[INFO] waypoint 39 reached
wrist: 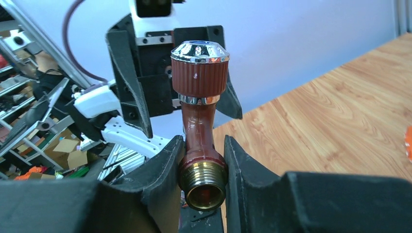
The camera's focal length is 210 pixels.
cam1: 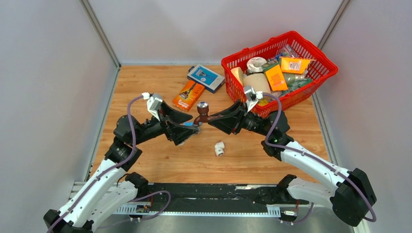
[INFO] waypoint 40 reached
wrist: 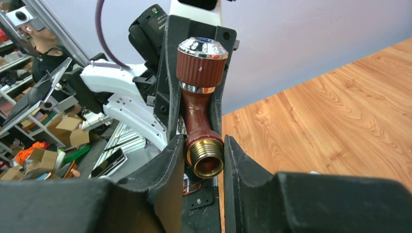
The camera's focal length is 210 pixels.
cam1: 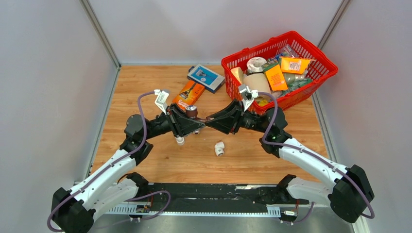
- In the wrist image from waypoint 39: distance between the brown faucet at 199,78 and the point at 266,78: 26.8 inches
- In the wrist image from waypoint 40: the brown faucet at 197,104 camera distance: 6.3 inches
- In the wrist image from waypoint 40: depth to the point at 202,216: 19.1 inches
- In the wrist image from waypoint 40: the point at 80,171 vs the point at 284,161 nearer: the point at 284,161
